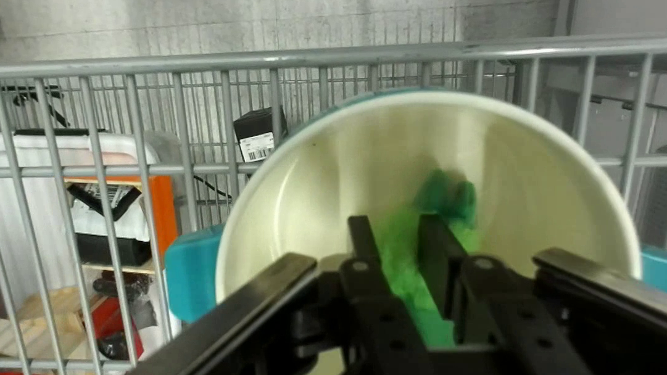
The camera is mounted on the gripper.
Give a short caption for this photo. Gripper reaching into a cream container
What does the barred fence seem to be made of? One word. Metal
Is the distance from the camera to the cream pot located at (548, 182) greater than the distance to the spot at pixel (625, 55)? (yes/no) No
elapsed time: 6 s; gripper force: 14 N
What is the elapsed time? 6 s
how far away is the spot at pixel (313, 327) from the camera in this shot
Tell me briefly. From the viewpoint of this photo, the spot at pixel (313, 327) is 118 millimetres away.
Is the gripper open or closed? Partly open
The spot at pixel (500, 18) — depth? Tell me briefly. The spot at pixel (500, 18) appears at a camera distance of 850 millimetres.
